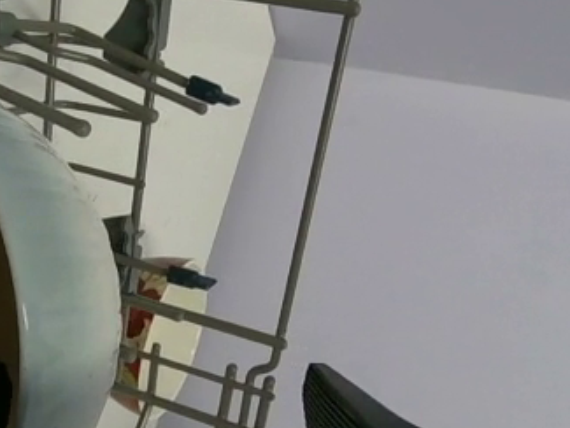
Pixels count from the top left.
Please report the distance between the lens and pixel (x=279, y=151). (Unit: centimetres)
Somewhere near 79.8 centimetres.

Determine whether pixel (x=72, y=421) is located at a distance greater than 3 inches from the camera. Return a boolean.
True

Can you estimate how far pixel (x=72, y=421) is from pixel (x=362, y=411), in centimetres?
Roughly 6.3 centimetres in a straight line.

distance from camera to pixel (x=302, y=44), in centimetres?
I'd say 78.4 centimetres.

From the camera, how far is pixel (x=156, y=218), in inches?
I'd estimate 21.9 inches.

